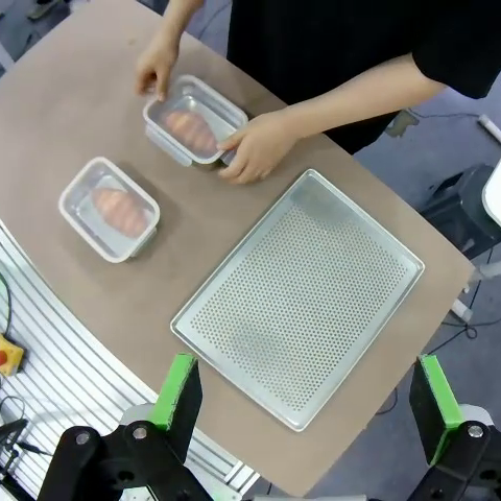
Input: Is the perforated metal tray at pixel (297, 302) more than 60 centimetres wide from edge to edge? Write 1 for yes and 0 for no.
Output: 0
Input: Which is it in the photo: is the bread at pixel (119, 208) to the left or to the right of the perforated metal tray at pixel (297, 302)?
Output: Left.
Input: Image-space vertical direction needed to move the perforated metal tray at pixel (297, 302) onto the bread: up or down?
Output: Up.
